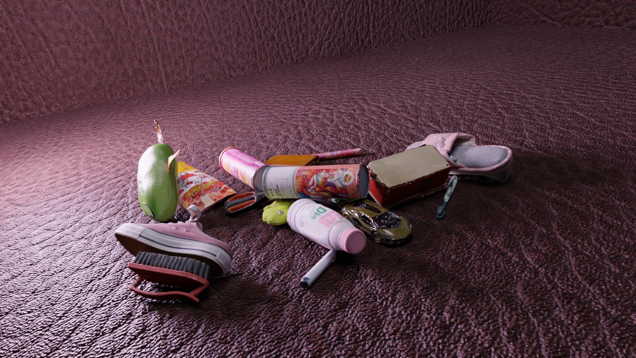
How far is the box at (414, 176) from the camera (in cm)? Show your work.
Edges: (369, 191), (451, 165)
Physical size across the view: about 17.7 cm
Apparent size = sqrt((451 - 369)^2 + (191 - 165)^2) = 86 px
Focal length: about 460 px
Depth = focal length * physical size / apparent size = 460 * 17.7 / 86 = 94.7 cm
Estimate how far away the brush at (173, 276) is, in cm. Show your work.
Edges: (127, 266), (208, 275)
Physical size across the view: about 13.4 cm
Apparent size = sqrt((208 - 127)^2 + (275 - 266)^2) = 81 px
Depth = focal length * physical size / apparent size = 460 * 13.4 / 81 = 76.1 cm
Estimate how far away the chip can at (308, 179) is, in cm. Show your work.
Edges: (262, 182), (368, 181)
Physical size across the view: about 21.8 cm
Apparent size = sqrt((368 - 262)^2 + (182 - 181)^2) = 106 px
Depth = focal length * physical size / apparent size = 460 * 21.8 / 106 = 94.6 cm
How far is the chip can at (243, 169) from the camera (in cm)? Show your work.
Edges: (219, 154), (262, 179)
Physical size across the view: about 12.5 cm
Apparent size = sqrt((262 - 219)^2 + (179 - 154)^2) = 50 px
Depth = focal length * physical size / apparent size = 460 * 12.5 / 50 = 115.0 cm
